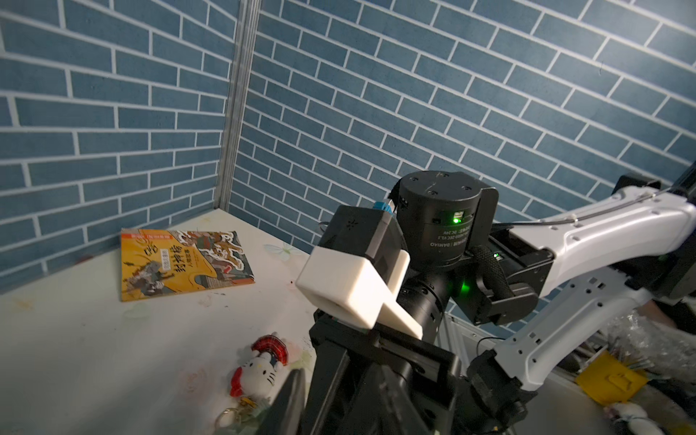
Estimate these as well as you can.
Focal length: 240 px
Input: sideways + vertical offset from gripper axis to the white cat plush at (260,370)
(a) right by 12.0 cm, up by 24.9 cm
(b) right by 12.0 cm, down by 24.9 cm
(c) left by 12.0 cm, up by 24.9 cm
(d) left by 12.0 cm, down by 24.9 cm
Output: d
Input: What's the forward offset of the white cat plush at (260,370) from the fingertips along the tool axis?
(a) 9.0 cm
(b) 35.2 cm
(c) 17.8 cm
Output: c
